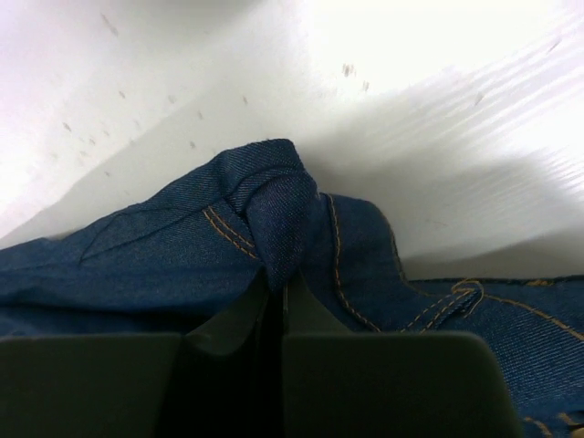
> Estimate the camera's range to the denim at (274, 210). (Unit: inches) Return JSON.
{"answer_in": 5.2}
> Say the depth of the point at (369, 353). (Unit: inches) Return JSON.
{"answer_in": 1.3}
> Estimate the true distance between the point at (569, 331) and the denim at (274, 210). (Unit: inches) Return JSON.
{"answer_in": 6.2}
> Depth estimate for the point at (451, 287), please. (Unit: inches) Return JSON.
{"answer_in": 8.2}
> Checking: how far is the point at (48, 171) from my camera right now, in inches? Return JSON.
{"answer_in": 10.2}
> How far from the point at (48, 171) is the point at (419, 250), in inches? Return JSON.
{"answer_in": 10.4}
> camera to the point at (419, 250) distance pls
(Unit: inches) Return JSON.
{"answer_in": 8.4}
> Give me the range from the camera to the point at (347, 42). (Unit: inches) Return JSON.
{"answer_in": 7.2}
